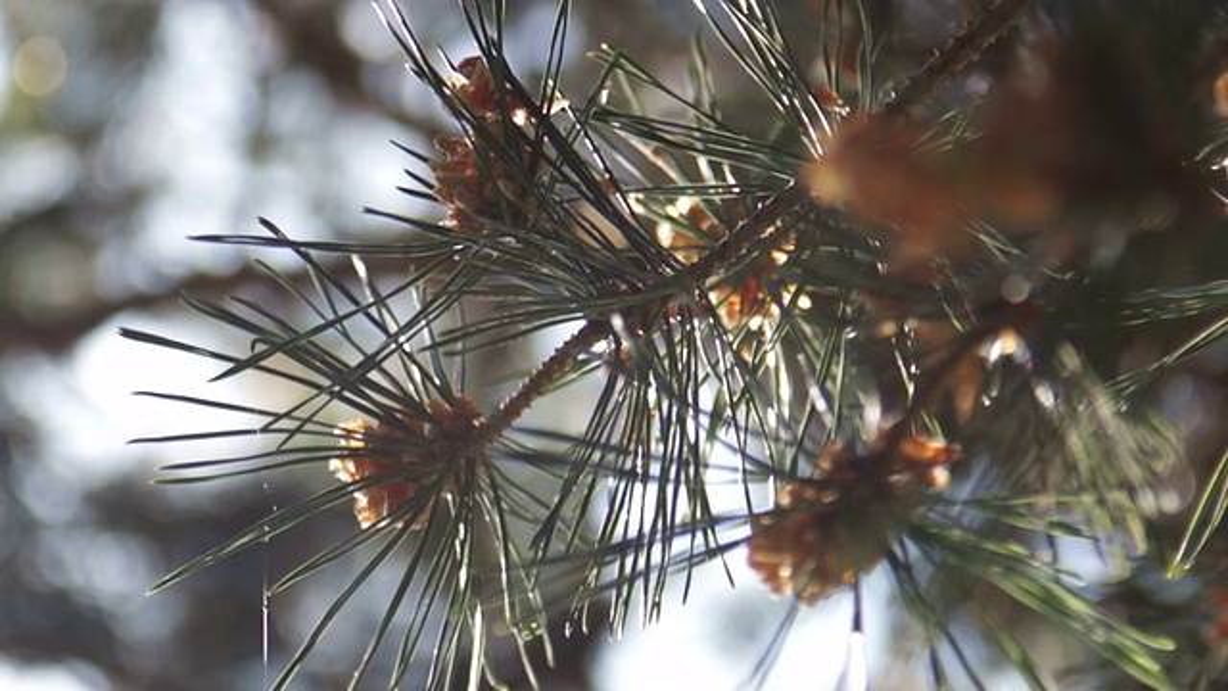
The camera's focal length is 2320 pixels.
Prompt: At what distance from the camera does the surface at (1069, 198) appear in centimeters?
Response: 25.0

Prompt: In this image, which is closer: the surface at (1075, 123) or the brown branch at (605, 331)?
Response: surface at (1075, 123)

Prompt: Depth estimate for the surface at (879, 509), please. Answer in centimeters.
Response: 34.3

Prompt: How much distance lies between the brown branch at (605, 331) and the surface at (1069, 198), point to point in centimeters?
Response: 13.3

